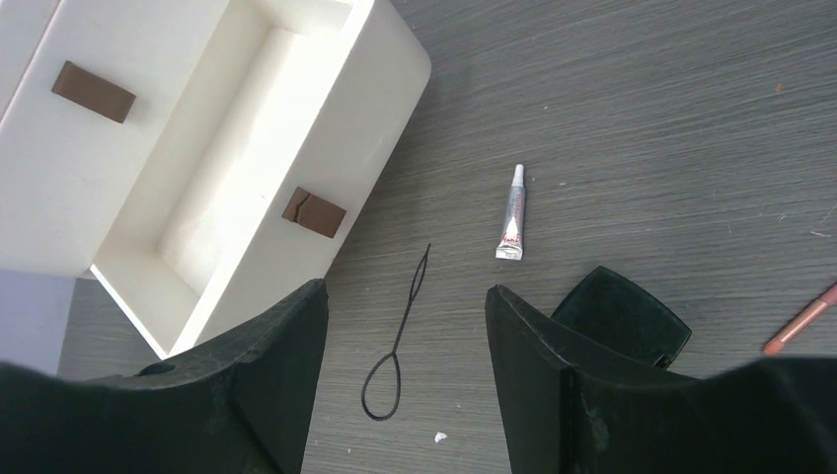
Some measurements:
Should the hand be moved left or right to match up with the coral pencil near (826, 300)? right
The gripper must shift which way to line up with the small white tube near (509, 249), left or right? right
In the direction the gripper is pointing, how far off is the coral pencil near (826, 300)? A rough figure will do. 0.04 m
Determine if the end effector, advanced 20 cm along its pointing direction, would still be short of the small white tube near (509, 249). no
